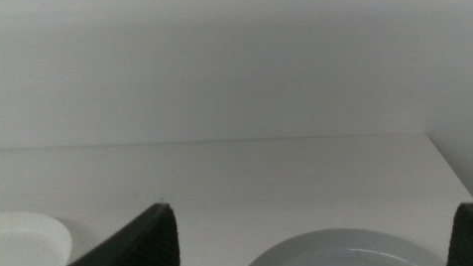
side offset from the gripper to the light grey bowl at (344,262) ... right by 4.2 centimetres
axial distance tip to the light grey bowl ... 23.0 centimetres
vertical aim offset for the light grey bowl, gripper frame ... down by 18.3 centimetres
